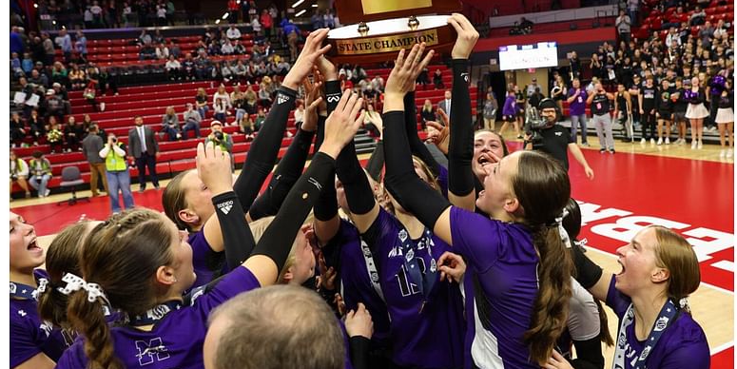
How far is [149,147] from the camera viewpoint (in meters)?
11.9

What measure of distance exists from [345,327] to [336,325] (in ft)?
3.17

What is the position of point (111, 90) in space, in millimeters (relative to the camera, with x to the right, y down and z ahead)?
(-8069, -2945, 17492)

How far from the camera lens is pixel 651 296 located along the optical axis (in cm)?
199

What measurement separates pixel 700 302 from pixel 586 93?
35.1ft

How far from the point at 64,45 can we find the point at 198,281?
19067mm

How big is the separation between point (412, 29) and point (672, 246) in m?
1.20

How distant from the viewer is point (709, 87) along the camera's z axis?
480 inches

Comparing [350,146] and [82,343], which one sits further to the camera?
[350,146]

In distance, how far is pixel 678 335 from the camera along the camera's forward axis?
1844 millimetres

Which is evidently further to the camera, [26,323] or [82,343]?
[26,323]

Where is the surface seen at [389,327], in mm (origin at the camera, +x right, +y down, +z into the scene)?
(92, 629, 2443)

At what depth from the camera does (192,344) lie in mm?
1471

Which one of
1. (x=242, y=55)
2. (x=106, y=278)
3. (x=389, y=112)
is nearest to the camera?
(x=106, y=278)

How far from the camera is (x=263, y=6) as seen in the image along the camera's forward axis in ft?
86.3

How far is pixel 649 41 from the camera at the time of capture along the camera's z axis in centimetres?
1883

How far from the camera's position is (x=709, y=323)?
13.8 feet

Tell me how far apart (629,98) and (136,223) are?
1444cm

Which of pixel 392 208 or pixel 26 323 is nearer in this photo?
pixel 26 323

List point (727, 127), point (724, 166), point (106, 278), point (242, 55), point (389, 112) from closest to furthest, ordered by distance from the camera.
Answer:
point (106, 278) → point (389, 112) → point (724, 166) → point (727, 127) → point (242, 55)

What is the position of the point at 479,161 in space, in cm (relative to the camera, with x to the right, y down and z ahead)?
(63, -13, 312)

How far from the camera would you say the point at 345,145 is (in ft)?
5.92

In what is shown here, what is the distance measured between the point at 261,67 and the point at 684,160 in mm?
13398
